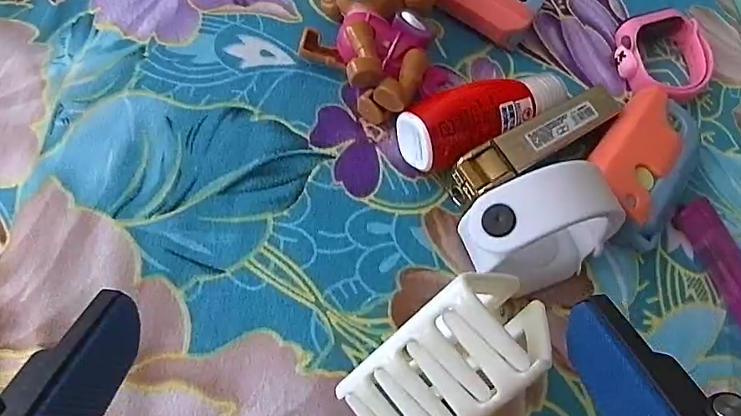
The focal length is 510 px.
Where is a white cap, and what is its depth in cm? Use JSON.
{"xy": [412, 133], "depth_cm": 17.5}
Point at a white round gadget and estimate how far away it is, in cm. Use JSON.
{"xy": [532, 228], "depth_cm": 13.1}
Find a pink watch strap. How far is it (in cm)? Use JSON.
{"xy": [681, 28], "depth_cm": 22.8}
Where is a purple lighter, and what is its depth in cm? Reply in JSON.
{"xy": [700, 224], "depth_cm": 17.0}
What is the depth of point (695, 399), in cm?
6.4
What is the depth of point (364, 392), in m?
0.121
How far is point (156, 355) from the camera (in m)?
0.144
